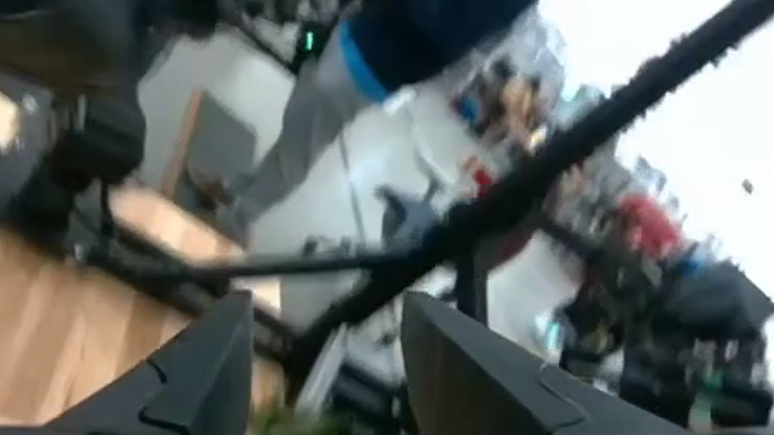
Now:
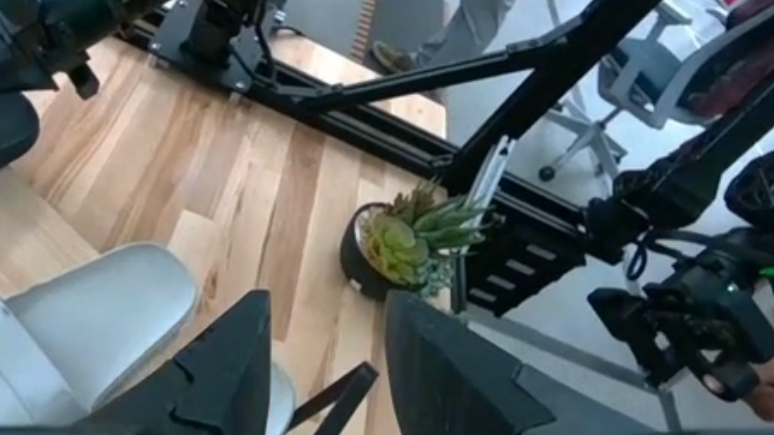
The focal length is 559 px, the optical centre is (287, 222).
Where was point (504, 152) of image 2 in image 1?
[342, 343]
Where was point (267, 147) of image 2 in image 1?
[103, 325]
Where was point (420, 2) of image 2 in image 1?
[233, 132]
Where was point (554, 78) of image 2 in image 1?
[393, 282]
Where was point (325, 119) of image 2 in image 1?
[168, 290]
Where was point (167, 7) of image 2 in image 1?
[1, 146]
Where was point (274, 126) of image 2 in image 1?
[112, 297]
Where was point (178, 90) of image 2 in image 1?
[2, 249]
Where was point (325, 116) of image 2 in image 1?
[168, 287]
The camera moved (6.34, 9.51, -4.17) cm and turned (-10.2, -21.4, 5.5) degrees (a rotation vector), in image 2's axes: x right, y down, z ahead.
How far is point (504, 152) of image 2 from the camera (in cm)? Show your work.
Same point in image 1: (342, 343)
Lens distortion: small
Corrected for the turn = (342, 343) rotated by (10.2, 21.4, -5.5) degrees = (576, 232)
Shift in y = 232 − 152 = 80 px
Pixels from centre = 232 − 222 = 10 px
Depth = (focal length × move down − pixels from centre × move ahead) / shift = (559 × 9.51 − 10 × (-4.17)) / 80 = (5316.09 − (-41.7)) / 80 = 5357.79 / 80 = 67.0 cm
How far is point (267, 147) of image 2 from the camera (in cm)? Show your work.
Same point in image 1: (103, 325)
Lens distortion: small
Corrected for the turn = (103, 325) rotated by (10.2, 21.4, -5.5) degrees = (325, 227)
Shift in y = 227 − 147 = 80 px
Pixels from centre = 227 − 222 = 5 px
Depth = (focal length × move down − pixels from centre × move ahead) / shift = (559 × 9.51 − 5 × (-4.17)) / 80 = (5316.09 − (-20.85)) / 80 = 5336.94 / 80 = 66.7 cm
